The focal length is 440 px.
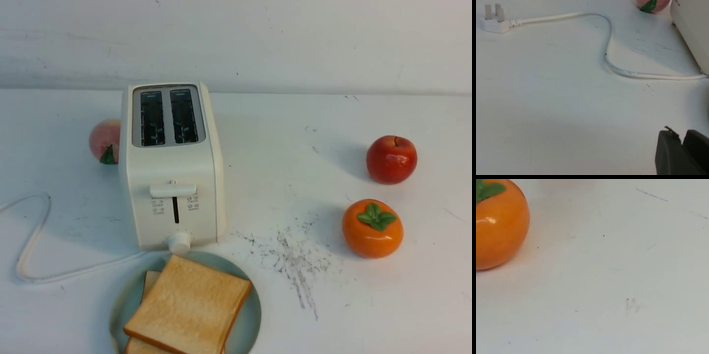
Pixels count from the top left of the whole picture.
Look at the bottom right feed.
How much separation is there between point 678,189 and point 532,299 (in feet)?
0.625

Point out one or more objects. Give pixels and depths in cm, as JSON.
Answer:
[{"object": "orange persimmon", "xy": [476, 220], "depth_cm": 33.9}]

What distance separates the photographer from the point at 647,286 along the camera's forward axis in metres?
0.331

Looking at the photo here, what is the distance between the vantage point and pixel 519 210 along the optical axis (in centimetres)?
35.7

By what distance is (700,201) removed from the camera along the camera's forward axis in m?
0.411

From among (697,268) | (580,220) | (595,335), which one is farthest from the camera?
(580,220)

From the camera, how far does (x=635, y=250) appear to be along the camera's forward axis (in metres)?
0.368

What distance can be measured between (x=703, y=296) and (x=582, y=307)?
8.8cm

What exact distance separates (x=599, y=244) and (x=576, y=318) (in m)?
0.090

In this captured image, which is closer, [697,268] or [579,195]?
[697,268]

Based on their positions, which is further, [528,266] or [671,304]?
[528,266]

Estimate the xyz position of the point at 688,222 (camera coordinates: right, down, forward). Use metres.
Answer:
(0.085, -0.038, 0.389)

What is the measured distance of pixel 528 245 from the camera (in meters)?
0.395

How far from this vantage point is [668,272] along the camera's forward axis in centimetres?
34.1

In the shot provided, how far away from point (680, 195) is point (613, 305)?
0.159 metres

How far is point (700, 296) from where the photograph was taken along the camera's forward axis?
316 mm

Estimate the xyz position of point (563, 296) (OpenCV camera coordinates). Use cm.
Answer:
(-2.2, 2.3, 33.6)

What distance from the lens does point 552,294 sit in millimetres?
340
